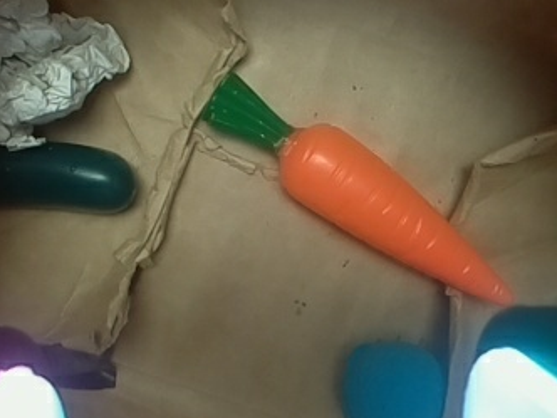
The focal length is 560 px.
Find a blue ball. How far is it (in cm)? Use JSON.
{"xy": [395, 400], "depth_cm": 18.2}
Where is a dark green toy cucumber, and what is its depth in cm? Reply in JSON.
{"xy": [36, 180], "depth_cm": 18.4}
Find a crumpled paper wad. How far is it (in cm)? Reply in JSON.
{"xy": [36, 67], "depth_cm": 18.0}
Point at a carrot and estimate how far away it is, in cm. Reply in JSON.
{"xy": [371, 202], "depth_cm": 18.2}
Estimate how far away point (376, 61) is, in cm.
19.5
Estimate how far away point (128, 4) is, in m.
0.197
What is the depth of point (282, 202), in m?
0.203
